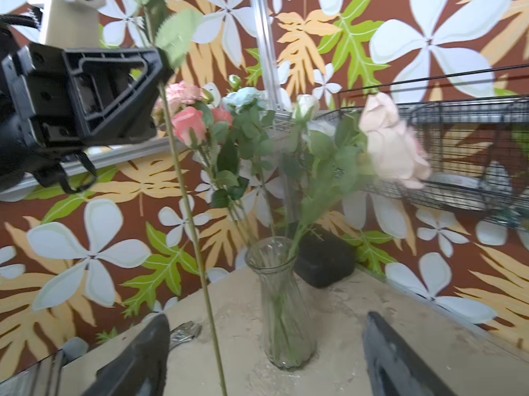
The pink rose at x=188, y=120 vs. the vase at x=288, y=328 — which is nearer the gripper?
pink rose
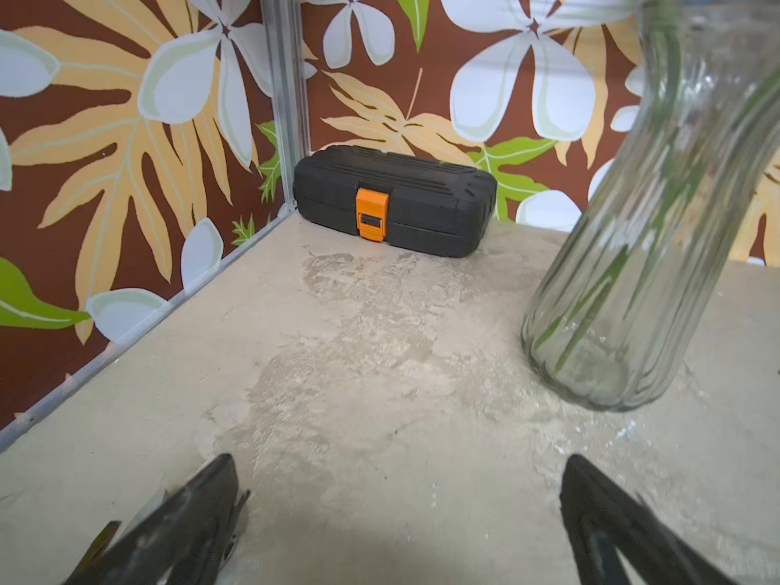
The black case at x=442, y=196 vs. the vase — which is nearer the gripper?
vase
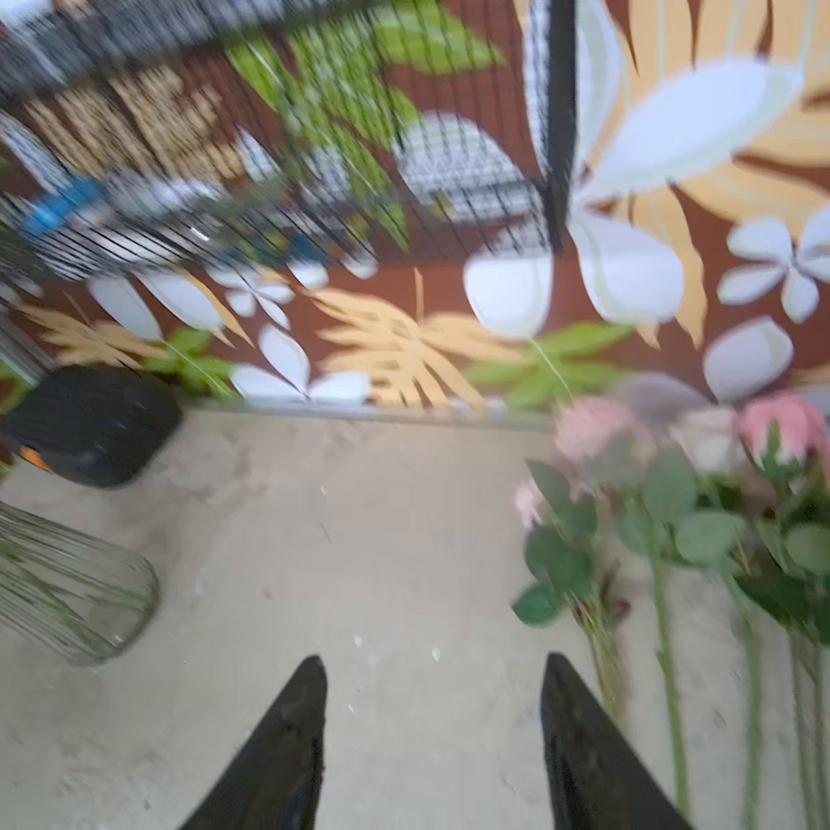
The pink rose at x=595, y=419 vs. the stem at x=660, y=563 — which is nearer the gripper?
pink rose
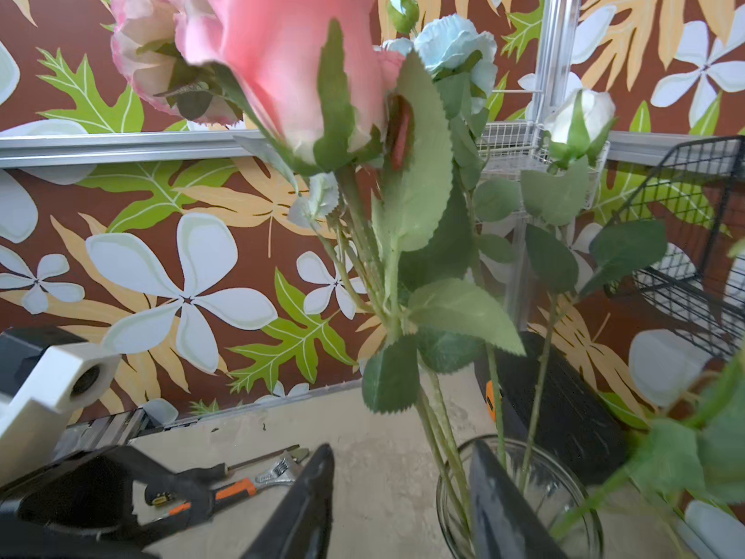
The pink rose at x=266, y=37 vs. the vase at x=554, y=490 — which is nearer the gripper?
pink rose
